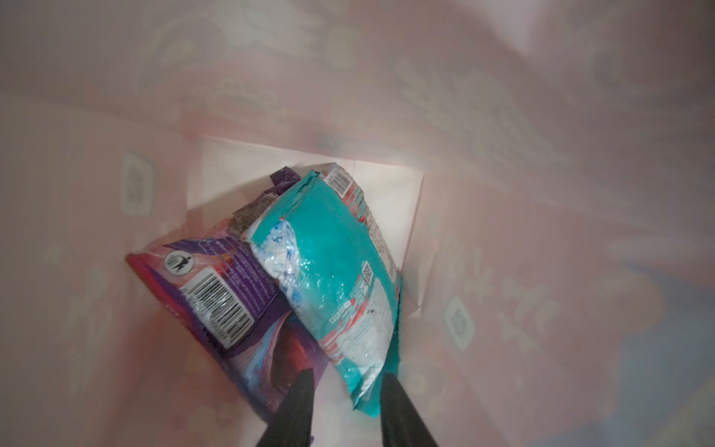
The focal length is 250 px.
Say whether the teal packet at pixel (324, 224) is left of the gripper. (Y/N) Y.
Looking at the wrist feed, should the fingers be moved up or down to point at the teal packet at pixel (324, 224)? Up.
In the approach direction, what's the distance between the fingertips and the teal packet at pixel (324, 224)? Approximately 7.6 cm.
